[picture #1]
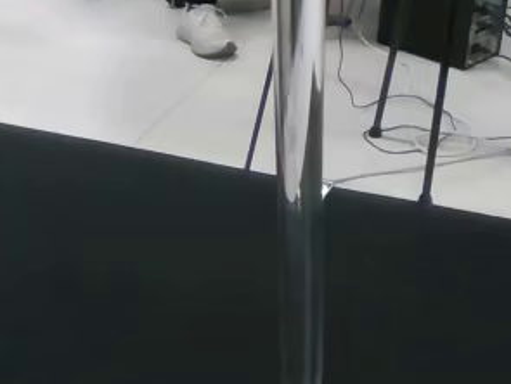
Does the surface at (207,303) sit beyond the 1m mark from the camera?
no
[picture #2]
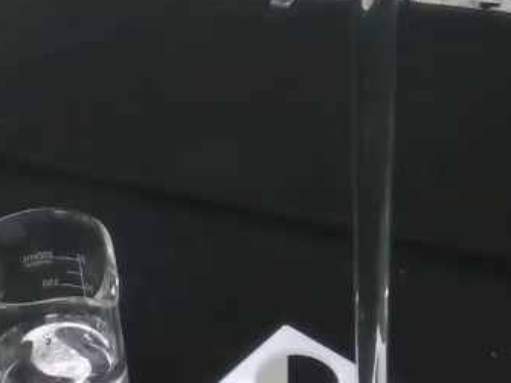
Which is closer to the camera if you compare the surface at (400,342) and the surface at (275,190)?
surface at (400,342)
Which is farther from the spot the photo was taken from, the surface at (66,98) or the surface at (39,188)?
surface at (66,98)
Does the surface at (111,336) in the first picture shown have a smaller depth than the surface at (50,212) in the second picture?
no
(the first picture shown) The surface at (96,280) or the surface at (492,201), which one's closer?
surface at (96,280)
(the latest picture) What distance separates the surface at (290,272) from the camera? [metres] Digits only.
0.54
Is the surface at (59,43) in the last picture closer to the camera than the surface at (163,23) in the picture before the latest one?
yes
